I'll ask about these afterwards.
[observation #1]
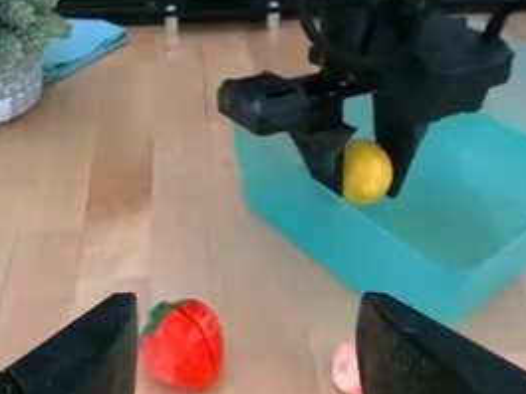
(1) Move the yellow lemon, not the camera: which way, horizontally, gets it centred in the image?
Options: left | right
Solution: left
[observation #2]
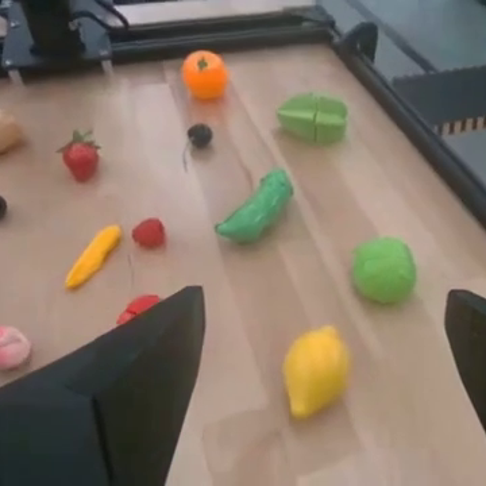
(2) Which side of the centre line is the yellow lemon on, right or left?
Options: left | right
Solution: right
